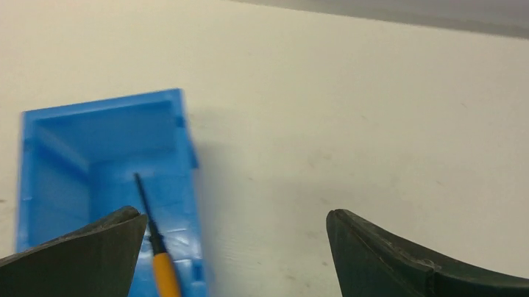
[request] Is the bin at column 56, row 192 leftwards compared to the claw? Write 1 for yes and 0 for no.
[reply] 1
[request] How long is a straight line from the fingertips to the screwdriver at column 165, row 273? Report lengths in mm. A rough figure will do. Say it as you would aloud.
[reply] two hundred eighteen millimetres
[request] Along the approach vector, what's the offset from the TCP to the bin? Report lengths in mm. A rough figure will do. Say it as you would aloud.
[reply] one hundred eight millimetres
